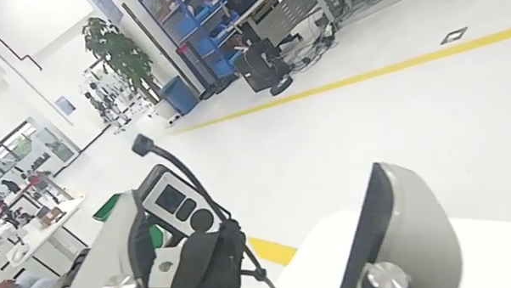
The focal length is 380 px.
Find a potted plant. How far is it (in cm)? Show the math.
Location: (106, 41)
Endpoints: (85, 24), (157, 85)
Size in the image = √((157 − 85)² + (85 − 24)²) = 94 px
Actual size ≈ 127.7 cm
Depth = focal length × actual size / size in the image = 380 × 127.7 / 94 = 516.2 cm
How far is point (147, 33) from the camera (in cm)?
467.5
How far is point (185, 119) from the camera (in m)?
5.225
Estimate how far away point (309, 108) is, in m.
2.924
